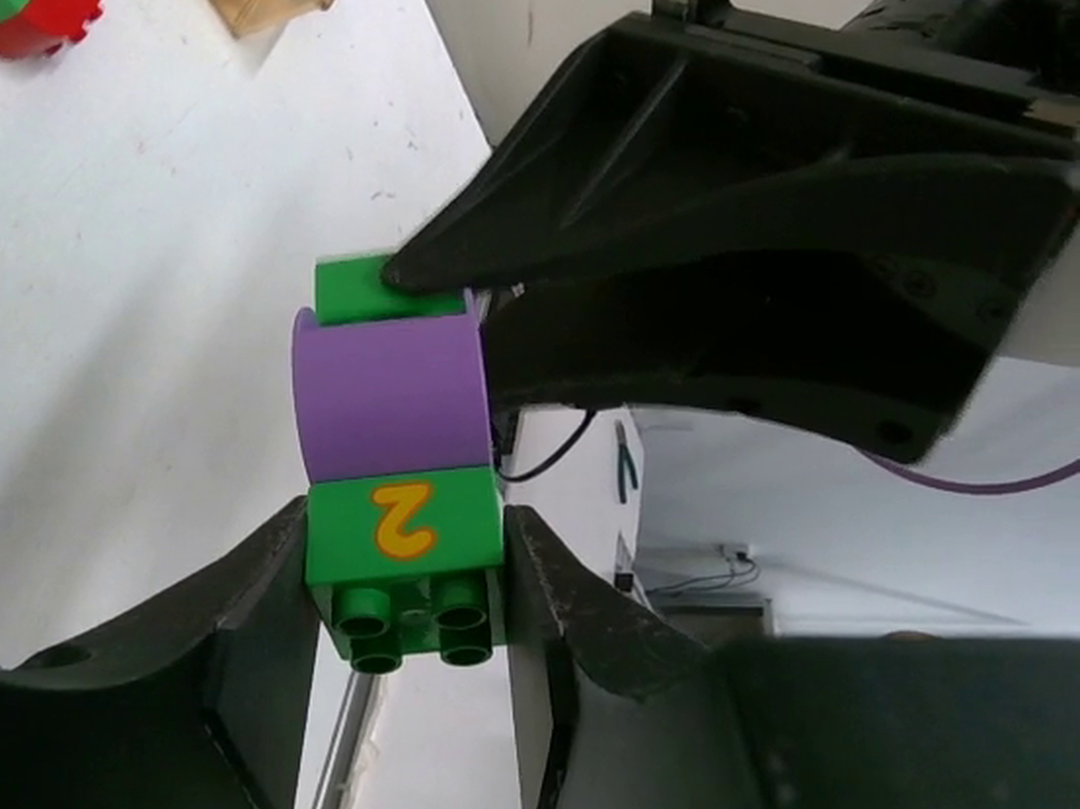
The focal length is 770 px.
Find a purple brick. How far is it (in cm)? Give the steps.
Location: (388, 394)
Edge pixels: (296, 397), (484, 378)
Size in pixels = sqrt((484 - 296)^2 + (397 - 378)^2) = 189 px
Real size ≈ 3.1 cm
Distance = focal length * real size / size in pixels = 770 * 3.1 / 189 = 12.6 cm
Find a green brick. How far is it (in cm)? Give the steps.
Location: (388, 609)
Edge pixels: (307, 582), (501, 563)
Size in pixels = sqrt((501 - 307)^2 + (582 - 563)^2) = 195 px
Real size ≈ 3.0 cm
Distance = focal length * real size / size in pixels = 770 * 3.0 / 195 = 11.8 cm
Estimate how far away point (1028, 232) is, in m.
0.129
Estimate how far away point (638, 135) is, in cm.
15.8
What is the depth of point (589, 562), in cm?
97.6
